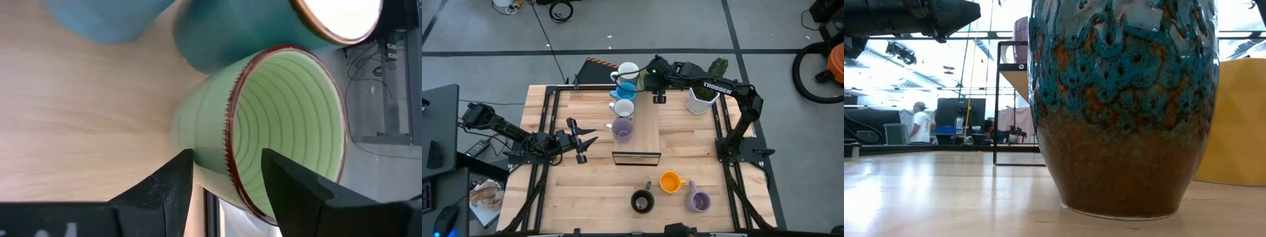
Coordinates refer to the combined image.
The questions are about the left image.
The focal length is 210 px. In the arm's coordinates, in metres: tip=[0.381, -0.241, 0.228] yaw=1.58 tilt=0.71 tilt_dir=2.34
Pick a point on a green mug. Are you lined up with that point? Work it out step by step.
Green mug: pixel (277, 124)
Going straight down, the gripper lands at: (168, 150)
Error right in the picture ≈ 0.049 m
Error up in the picture ≈ 0.019 m
Picture right, in the arm's axes = (cos(yaw), sin(yaw)) = (cos(1.58), sin(1.58)) = (-0.009, 1.000)
Picture up, in the arm's axes = (-sin(yaw), cos(yaw)) = (-1.000, -0.009)
Move = error right * picture right + error up * picture up = 0.049 * (-0.009, 1.000) + 0.019 * (-1.000, -0.009) = (-0.019, 0.049) m
New position = tip + move = (0.381, -0.241) + (-0.019, 0.049) = (0.362, -0.192) m
Distance to move = sqrt((-0.019)^2 + 0.049^2) = 0.053 m
Lined up (within 0.02 m)? 0.053 >= 0.02, so no
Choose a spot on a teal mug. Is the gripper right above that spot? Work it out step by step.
Teal mug: pixel (264, 32)
Going straight down, the gripper lands at: (168, 150)
Error right in the picture ≈ 0.016 m
Error up in the picture ≈ 0.066 m
Picture right, in the arm's axes = (cos(yaw), sin(yaw)) = (cos(1.58), sin(1.58)) = (-0.009, 1.000)
Picture up, in the arm's axes = (-sin(yaw), cos(yaw)) = (-1.000, -0.009)
Move = error right * picture right + error up * picture up = 0.016 * (-0.009, 1.000) + 0.066 * (-1.000, -0.009) = (-0.066, 0.015) m
New position = tip + move = (0.381, -0.241) + (-0.066, 0.015) = (0.315, -0.226) m
Distance to move = sqrt((-0.066)^2 + 0.015^2) = 0.068 m
Lined up (within 0.02 m)? 0.068 >= 0.02, so no
